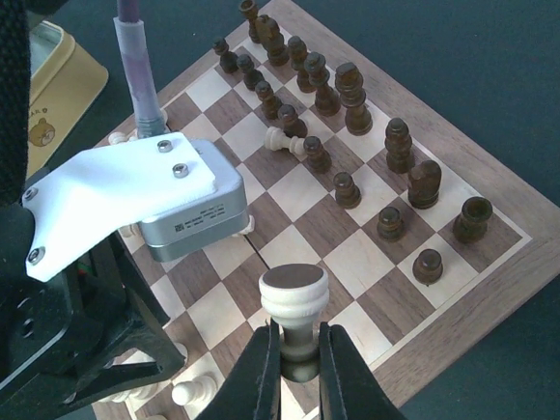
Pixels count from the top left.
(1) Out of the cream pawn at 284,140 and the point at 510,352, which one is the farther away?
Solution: Looks like the cream pawn at 284,140.
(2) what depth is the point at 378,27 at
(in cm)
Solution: I'd say 30.4 cm.
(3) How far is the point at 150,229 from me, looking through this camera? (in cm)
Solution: Around 13.1 cm.
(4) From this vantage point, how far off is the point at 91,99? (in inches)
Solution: Maybe 14.9 in.
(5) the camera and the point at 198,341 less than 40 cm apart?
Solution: yep
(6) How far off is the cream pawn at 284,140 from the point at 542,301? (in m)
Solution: Best guess: 0.177 m.
